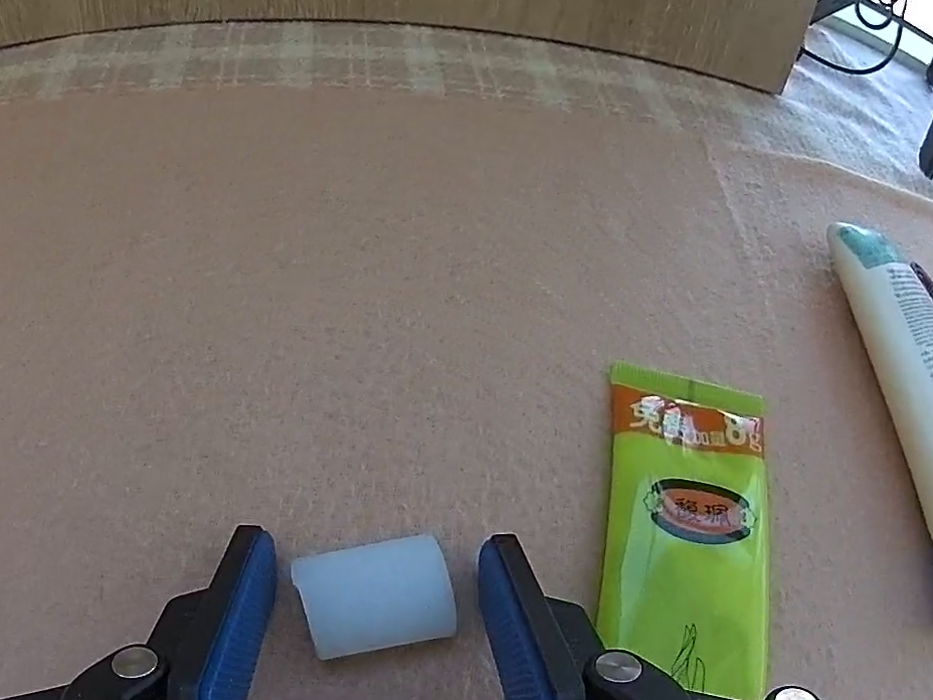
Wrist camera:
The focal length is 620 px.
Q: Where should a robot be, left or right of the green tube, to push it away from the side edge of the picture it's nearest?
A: right
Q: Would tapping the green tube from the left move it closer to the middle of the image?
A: no
